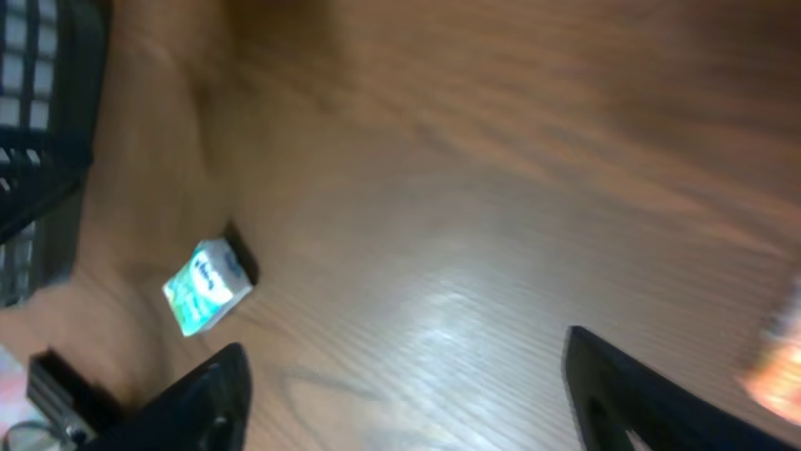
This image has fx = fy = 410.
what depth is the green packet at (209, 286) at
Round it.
32 cm
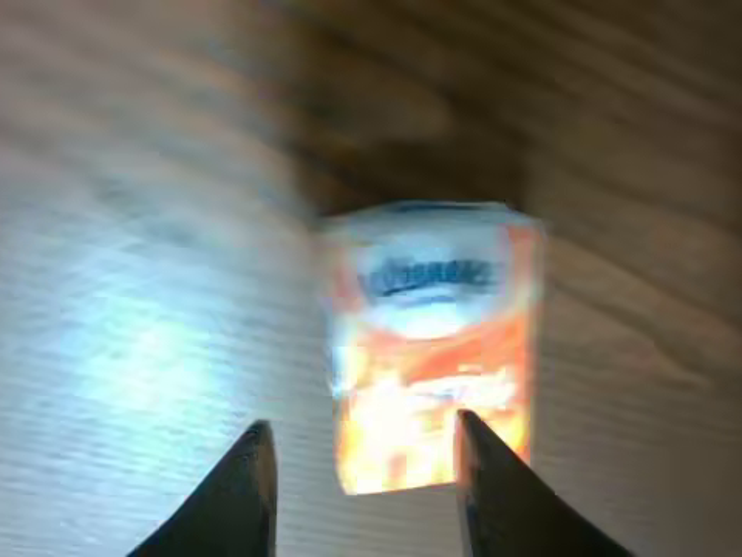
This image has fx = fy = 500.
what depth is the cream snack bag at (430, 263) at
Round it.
11 cm
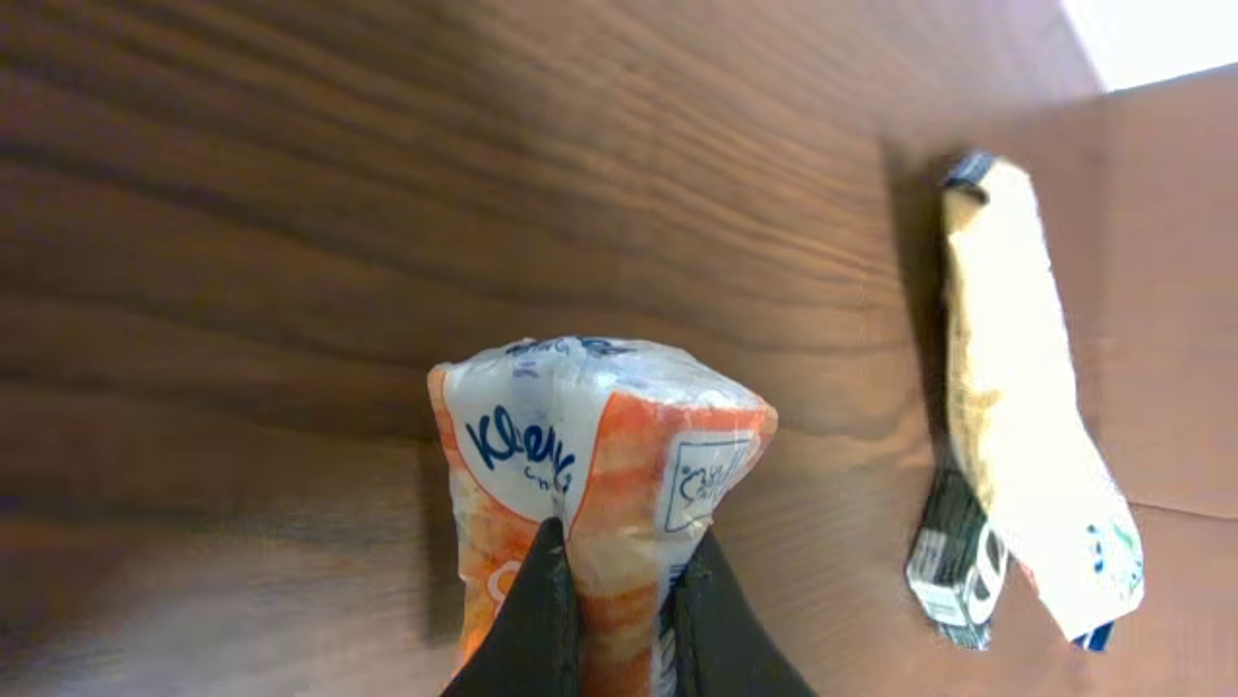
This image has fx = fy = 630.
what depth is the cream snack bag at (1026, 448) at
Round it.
28 cm
